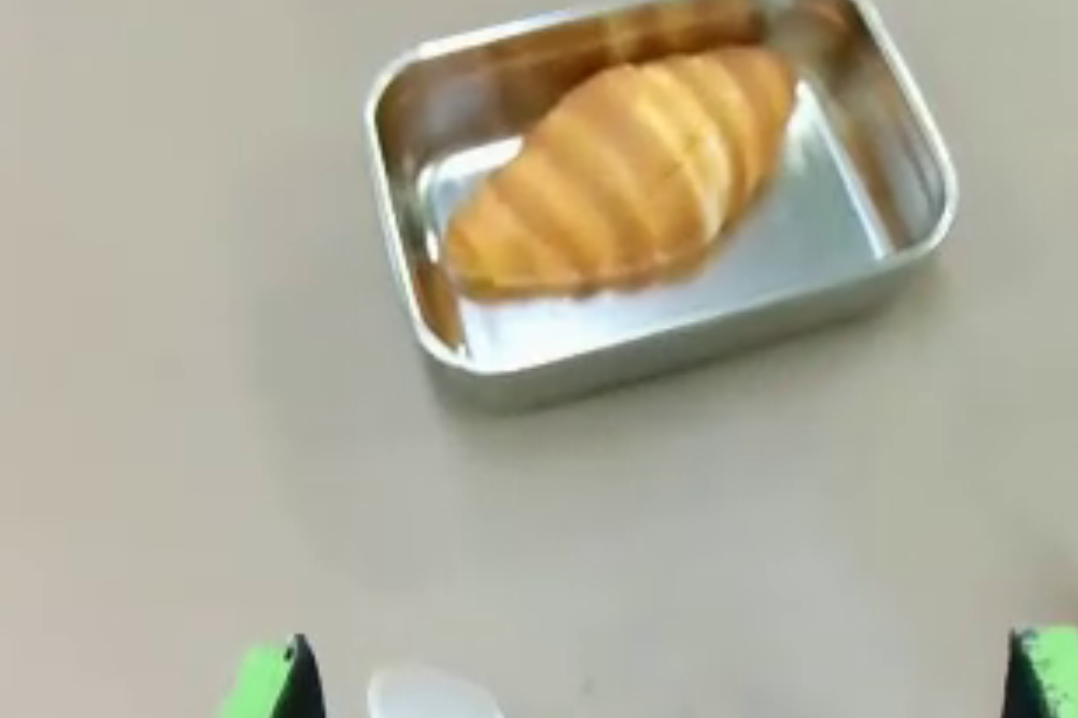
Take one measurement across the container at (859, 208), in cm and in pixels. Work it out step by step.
Real span ≈ 12.8 cm
Edges: (615, 7), (709, 356)
Span in the image = √((709 - 615)² + (356 - 7)²) = 361 px
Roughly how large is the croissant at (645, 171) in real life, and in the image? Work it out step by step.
Real span ≈ 11.4 cm
Edges: (467, 200), (778, 151)
Span in the image = √((778 - 467)² + (200 - 151)²) = 315 px
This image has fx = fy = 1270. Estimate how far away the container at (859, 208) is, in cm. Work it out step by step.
Depth = focal length · real span / span in the image = 1270 · 12.8 / 361 = 45.0 cm
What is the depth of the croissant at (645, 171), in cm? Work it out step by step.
Depth = focal length · real span / span in the image = 1270 · 11.4 / 315 = 46.0 cm
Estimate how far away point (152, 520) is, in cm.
42.0
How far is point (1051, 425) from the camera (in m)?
0.423
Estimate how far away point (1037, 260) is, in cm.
45.2
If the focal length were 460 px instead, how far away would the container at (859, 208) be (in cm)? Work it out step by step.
Depth = focal length · real span / span in the image = 460 · 12.8 / 361 = 16.3 cm
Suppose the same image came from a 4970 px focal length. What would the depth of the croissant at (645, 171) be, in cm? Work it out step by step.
Depth = focal length · real span / span in the image = 4970 · 11.4 / 315 = 179.9 cm
